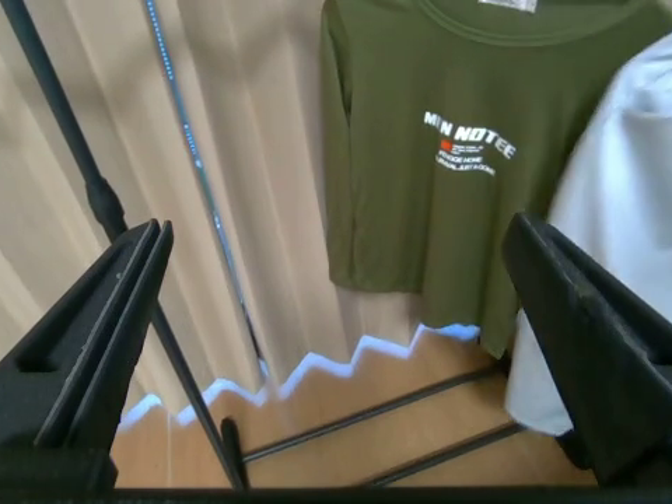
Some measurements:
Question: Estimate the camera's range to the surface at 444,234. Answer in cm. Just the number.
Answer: 66.4

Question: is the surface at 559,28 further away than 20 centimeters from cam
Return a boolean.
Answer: True

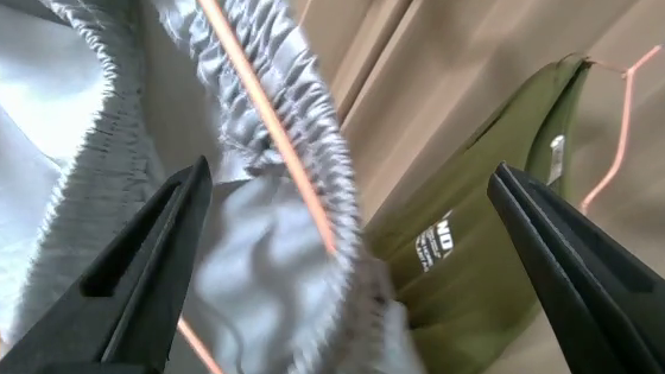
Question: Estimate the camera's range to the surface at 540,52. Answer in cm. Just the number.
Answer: 53.9

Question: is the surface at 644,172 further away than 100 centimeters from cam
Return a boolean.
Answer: False

